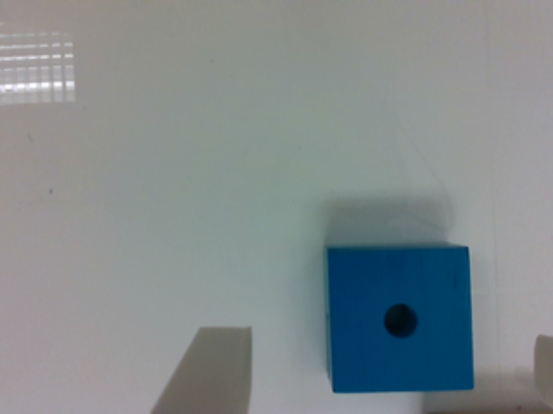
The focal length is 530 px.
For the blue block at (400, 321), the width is 6.9 cm.
